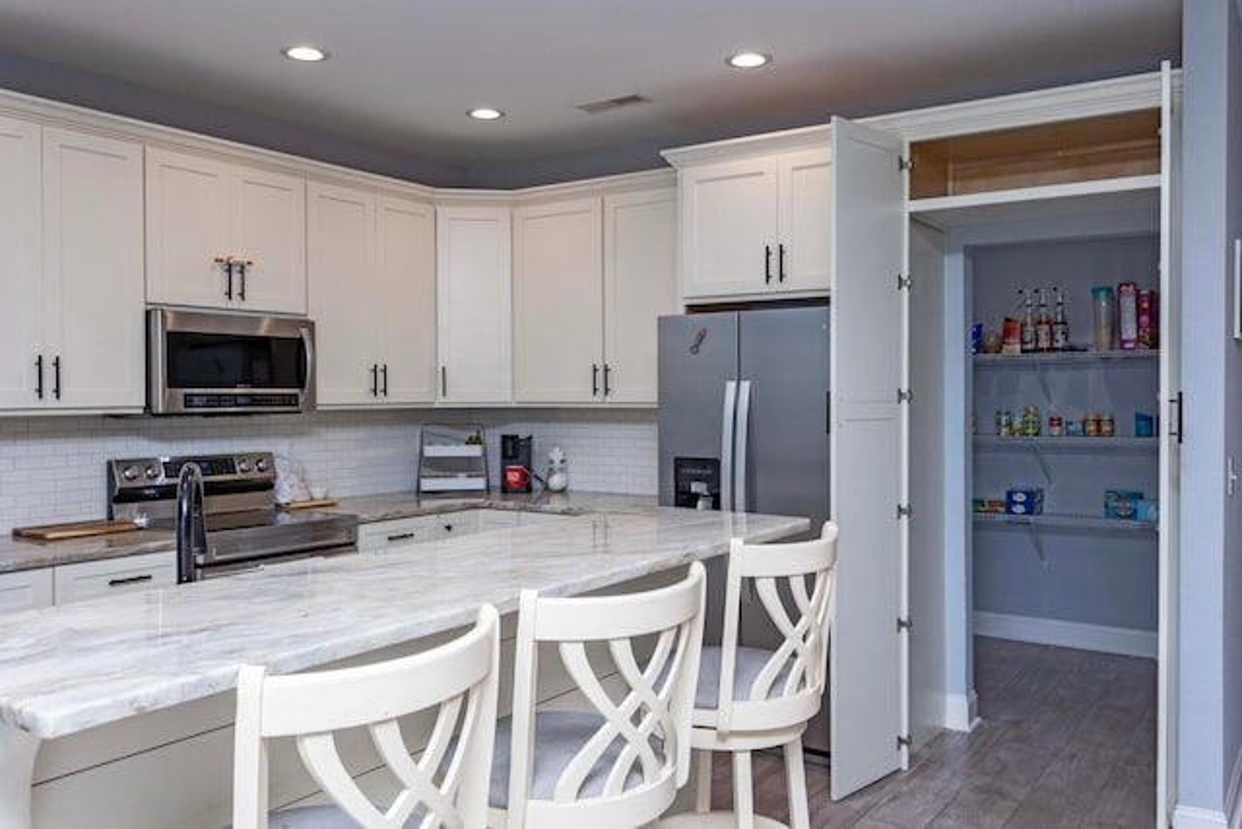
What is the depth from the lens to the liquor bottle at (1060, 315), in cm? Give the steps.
Edges: (1059, 286), (1059, 351)
True size across the line of sight: about 34.5 cm
Size in pixels = 351 - 286 = 65 px
Focal length: about 1030 px
Distance from the camera = focal length * true size / size in pixels = 1030 * 34.5 / 65 = 546.7 cm
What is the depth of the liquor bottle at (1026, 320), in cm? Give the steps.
Edges: (1024, 288), (1028, 352)
True size across the line of sight: about 34.7 cm
Size in pixels = sqrt((1028 - 1024)^2 + (352 - 288)^2) = 64 px
Distance from the camera = focal length * true size / size in pixels = 1030 * 34.7 / 64 = 558.5 cm
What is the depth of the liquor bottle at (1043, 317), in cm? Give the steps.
Edges: (1042, 289), (1044, 352)
True size across the line of sight: about 33.4 cm
Size in pixels = sqrt((1044 - 1042)^2 + (352 - 289)^2) = 63 px
Distance from the camera = focal length * true size / size in pixels = 1030 * 33.4 / 63 = 546.1 cm
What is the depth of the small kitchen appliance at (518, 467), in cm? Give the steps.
Edges: (516, 434), (516, 494)
True size across the line of sight: about 30.9 cm
Size in pixels = 494 - 434 = 60 px
Distance from the camera = focal length * true size / size in pixels = 1030 * 30.9 / 60 = 530.5 cm
